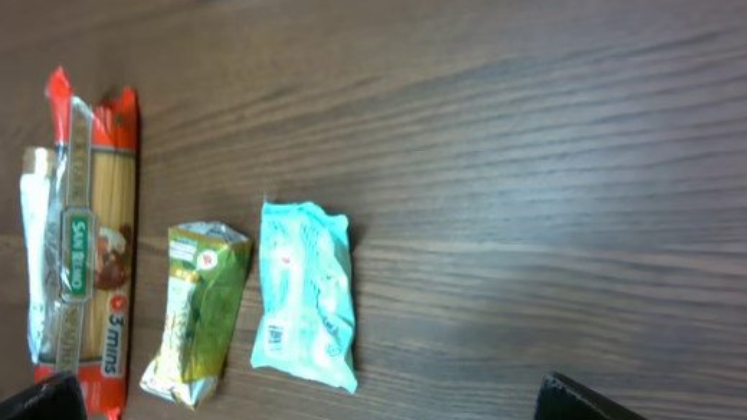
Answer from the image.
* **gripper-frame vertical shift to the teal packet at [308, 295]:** 4.2 inches down
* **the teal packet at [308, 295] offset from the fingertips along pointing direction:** 8.0 inches
